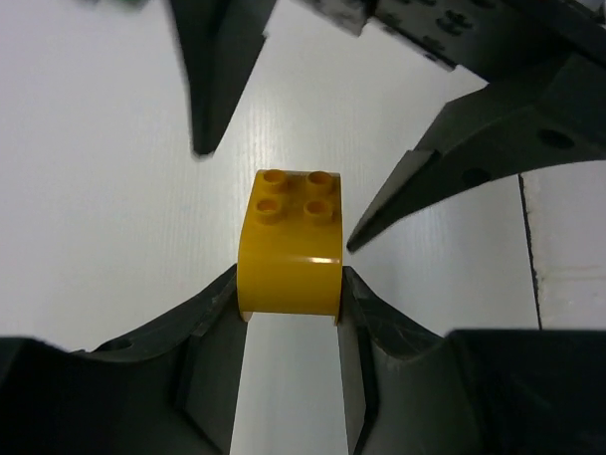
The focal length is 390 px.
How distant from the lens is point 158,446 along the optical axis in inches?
2.66

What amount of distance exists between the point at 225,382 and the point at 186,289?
9.99 inches

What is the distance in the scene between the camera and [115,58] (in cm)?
38.8

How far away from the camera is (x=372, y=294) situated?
4.37 inches

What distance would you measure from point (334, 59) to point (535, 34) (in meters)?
0.351

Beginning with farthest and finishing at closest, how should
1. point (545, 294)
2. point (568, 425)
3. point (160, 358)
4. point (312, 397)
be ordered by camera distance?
point (545, 294)
point (312, 397)
point (160, 358)
point (568, 425)

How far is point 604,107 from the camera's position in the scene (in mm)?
77

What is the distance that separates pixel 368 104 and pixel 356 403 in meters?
0.360

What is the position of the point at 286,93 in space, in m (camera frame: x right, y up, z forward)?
(-0.017, 0.135, 0.392)

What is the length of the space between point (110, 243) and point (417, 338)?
1.098 feet

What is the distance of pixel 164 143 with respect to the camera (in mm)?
372

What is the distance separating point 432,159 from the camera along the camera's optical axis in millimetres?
122

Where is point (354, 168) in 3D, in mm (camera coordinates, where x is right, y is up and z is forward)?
(51, 57, 380)

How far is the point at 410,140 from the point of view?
0.390 m

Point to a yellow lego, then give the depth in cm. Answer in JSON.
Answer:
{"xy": [289, 246], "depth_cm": 12.0}

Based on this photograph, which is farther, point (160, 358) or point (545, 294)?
point (545, 294)

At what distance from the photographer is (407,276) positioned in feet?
1.186
